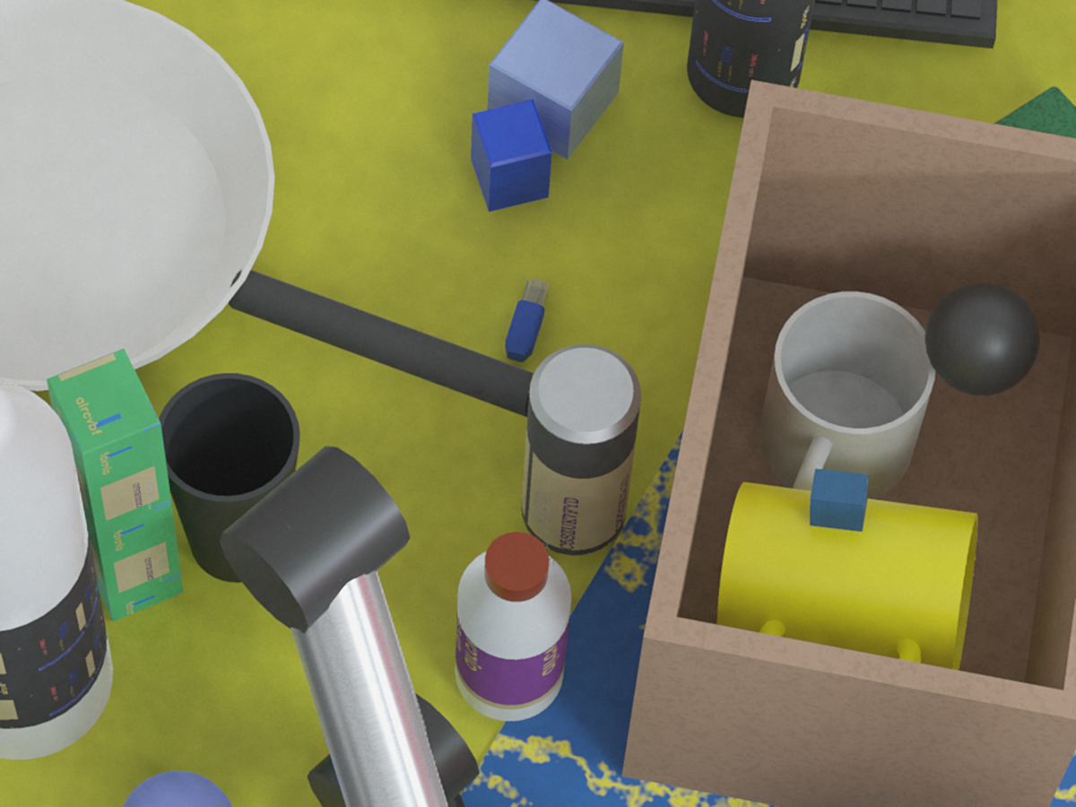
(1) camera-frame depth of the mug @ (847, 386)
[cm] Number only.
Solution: 179
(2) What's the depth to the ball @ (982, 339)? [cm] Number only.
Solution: 166
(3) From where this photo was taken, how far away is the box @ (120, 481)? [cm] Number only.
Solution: 159
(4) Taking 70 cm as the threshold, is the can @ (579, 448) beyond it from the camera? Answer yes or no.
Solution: Yes
